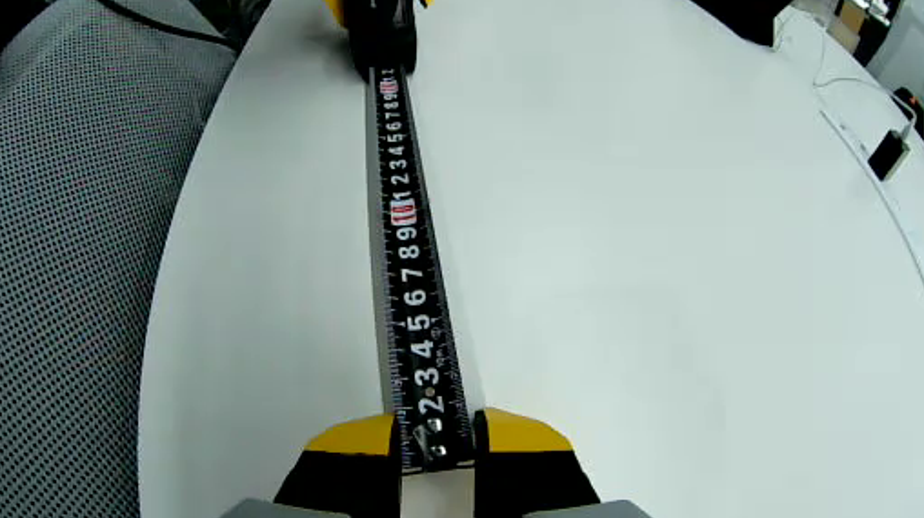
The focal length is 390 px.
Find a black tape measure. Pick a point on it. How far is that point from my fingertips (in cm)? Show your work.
Where the fingertips would meet: pixel (450, 398), depth ≈ 12.5 cm
Black tape measure: pixel (431, 415), depth ≈ 11.5 cm
Ahead = object depth - fingertip depth = 11.5 - 12.5 = -1.0 cm
Right of the fingertips ≈ -0.6 cm
Down from the fingertips ≈ 0.1 cm
Total distance = √(ahead² + right² + down²) = √((-1.0)² + (-0.6)² + 0.1²) = 1.2 cm
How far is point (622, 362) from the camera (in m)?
0.14
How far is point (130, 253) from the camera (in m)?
0.18
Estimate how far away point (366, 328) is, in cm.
14.8
